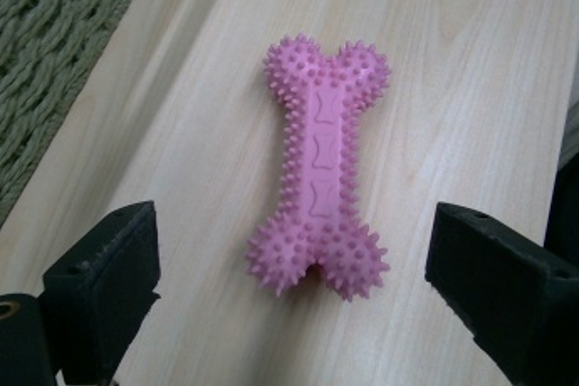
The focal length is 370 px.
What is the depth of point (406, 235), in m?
0.173
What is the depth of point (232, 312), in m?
0.165
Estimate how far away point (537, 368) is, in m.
0.066
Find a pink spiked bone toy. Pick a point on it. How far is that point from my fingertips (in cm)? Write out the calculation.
Where the fingertips would meet: at (292, 224), depth: about 11.4 cm
Pink spiked bone toy: at (328, 88), depth: about 16.1 cm
Ahead = object depth - fingertip depth = 16.1 - 11.4 = 4.7 cm
Right of the fingertips: about 2.0 cm
Down from the fingertips: about -5.7 cm
Straight-line distance = sqrt(ahead^2 + right^2 + down^2) = sqrt(4.7^2 + 2.0^2 + (-5.7)^2) = 7.7 cm
